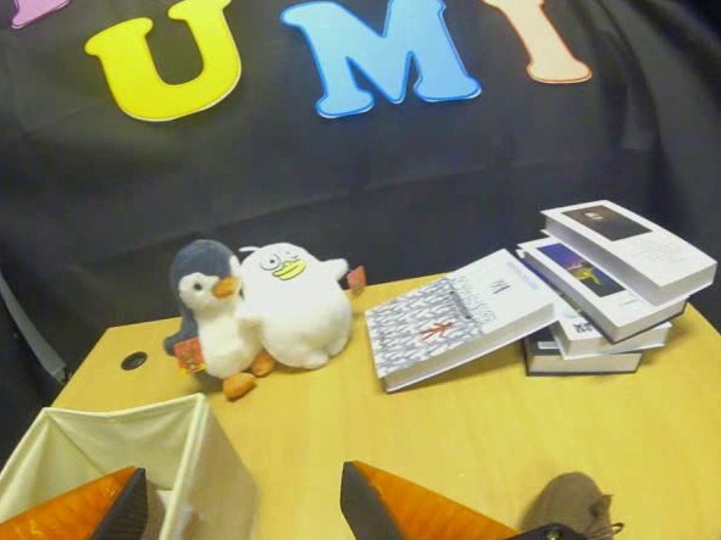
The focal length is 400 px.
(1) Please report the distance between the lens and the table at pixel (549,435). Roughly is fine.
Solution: roughly 388mm
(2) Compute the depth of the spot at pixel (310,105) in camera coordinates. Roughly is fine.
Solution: roughly 736mm
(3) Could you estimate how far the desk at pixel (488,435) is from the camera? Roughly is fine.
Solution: roughly 407mm
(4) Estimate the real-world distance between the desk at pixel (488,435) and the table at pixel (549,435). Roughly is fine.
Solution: roughly 77mm
